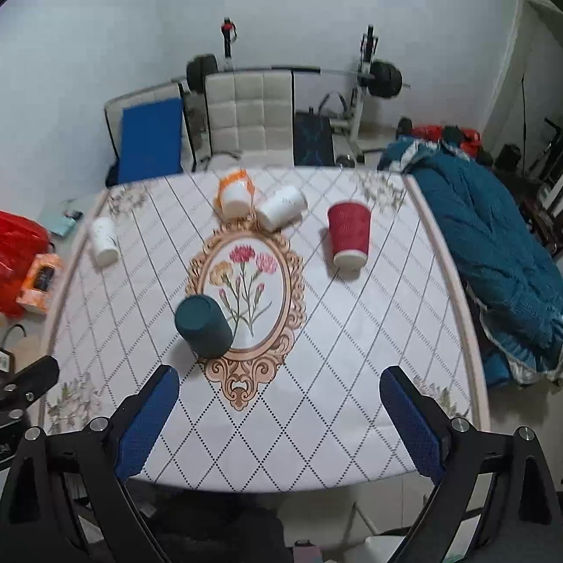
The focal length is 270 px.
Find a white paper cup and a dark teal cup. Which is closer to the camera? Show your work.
White paper cup: pixel (288, 202), depth ≈ 49.0 cm
Dark teal cup: pixel (199, 319), depth ≈ 32.6 cm
Comparison: 32.6 < 49.0
Closer: dark teal cup
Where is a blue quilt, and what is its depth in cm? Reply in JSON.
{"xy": [461, 208], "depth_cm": 109.8}
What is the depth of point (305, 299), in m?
0.46
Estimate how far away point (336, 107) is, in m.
1.84
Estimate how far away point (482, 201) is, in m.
1.09
